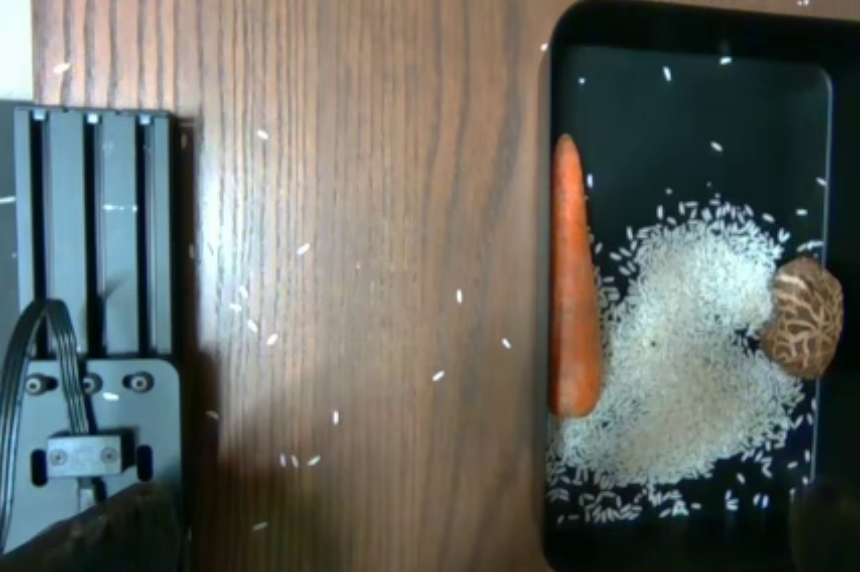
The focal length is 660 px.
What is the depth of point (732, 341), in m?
0.353
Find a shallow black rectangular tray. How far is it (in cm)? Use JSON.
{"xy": [649, 93], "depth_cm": 33.3}
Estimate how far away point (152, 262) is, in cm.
27.6
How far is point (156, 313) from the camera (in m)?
0.277
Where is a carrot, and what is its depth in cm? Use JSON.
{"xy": [577, 333], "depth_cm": 30.9}
